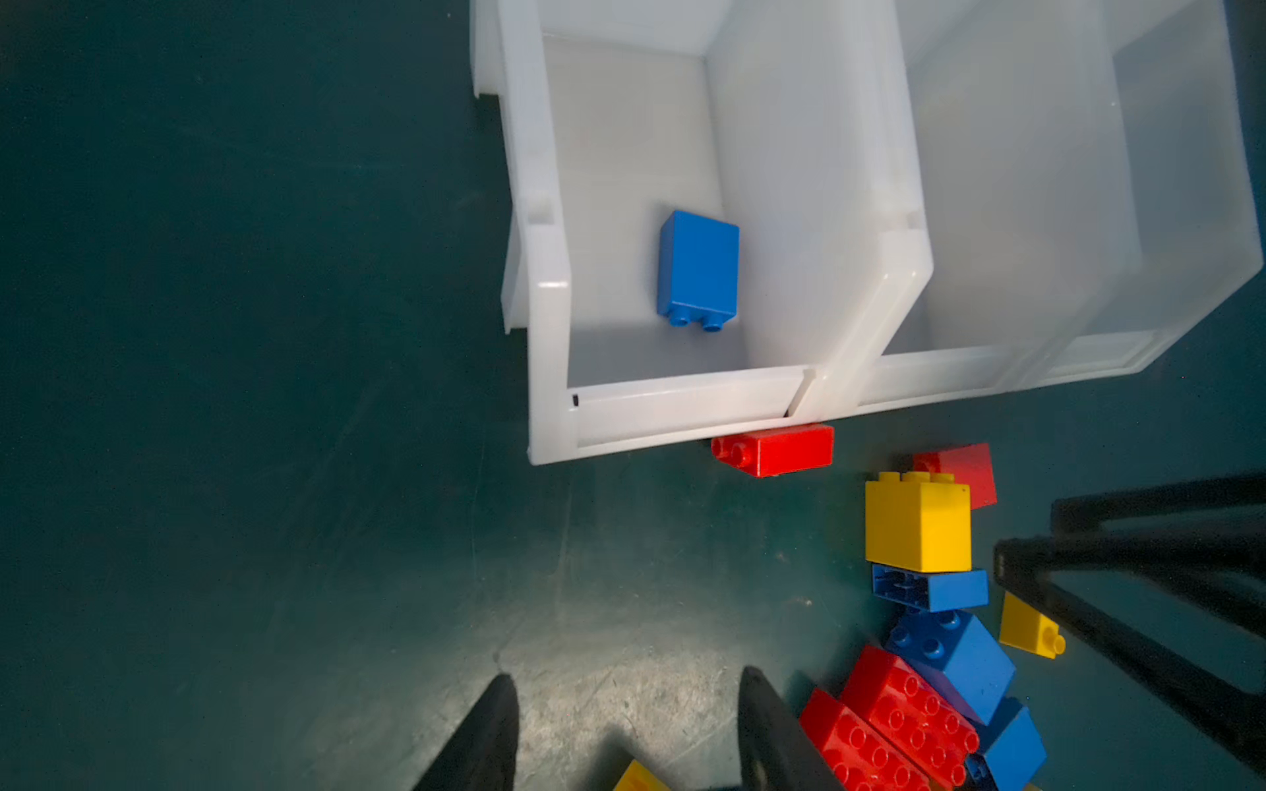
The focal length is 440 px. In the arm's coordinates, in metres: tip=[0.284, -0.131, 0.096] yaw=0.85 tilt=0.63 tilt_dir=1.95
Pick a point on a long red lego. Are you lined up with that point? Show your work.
Long red lego: pixel (885, 693)
Going straight down, the gripper lands at: (552, 580)
Offset right in the image ≈ 0.154 m
Offset up in the image ≈ -0.057 m
Image right, in the arm's axes = (cos(yaw), sin(yaw)) = (cos(0.85), sin(0.85)) = (0.660, 0.751)
Image up, in the arm's axes = (-sin(yaw), cos(yaw)) = (-0.751, 0.660)
Move = offset right × image right + offset up × image up = 0.154 × (0.660, 0.751) + (-0.057) × (-0.751, 0.660) = (0.144, 0.078) m
New position = tip + move = (0.284, -0.131) + (0.144, 0.078) = (0.428, -0.053) m
Length of the move = √(0.144² + 0.078²) = 0.164 m
Lined up (within 0.02 m)? 0.164 ≥ 0.02, so no
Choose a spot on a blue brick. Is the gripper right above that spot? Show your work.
Blue brick: pixel (696, 240)
Going straight down, the gripper lands at: (552, 580)
Offset right in the image ≈ 0.057 m
Offset up in the image ≈ 0.131 m
Image right, in the arm's axes = (cos(yaw), sin(yaw)) = (cos(0.85), sin(0.85)) = (0.660, 0.751)
Image up, in the arm's axes = (-sin(yaw), cos(yaw)) = (-0.751, 0.660)
Move = offset right × image right + offset up × image up = 0.057 × (0.660, 0.751) + 0.131 × (-0.751, 0.660) = (-0.061, 0.129) m
New position = tip + move = (0.284, -0.131) + (-0.061, 0.129) = (0.223, -0.002) m
Length of the move = √((-0.061)² + 0.129²) = 0.143 m
Lined up (within 0.02 m)? 0.143 ≥ 0.02, so no
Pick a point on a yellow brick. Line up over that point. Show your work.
Yellow brick: pixel (916, 503)
Going straight down, the gripper lands at: (552, 580)
Offset right in the image ≈ 0.164 m
Offset up in the image ≈ 0.026 m
Image right, in the arm's axes = (cos(yaw), sin(yaw)) = (cos(0.85), sin(0.85)) = (0.660, 0.751)
Image up, in the arm's axes = (-sin(yaw), cos(yaw)) = (-0.751, 0.660)
Move = offset right × image right + offset up × image up = 0.164 × (0.660, 0.751) + 0.026 × (-0.751, 0.660) = (0.089, 0.140) m
New position = tip + move = (0.284, -0.131) + (0.089, 0.140) = (0.373, 0.009) m
Length of the move = √(0.089² + 0.140²) = 0.166 m
Already lined up (within 0.02 m)? 0.166 ≥ 0.02, so no
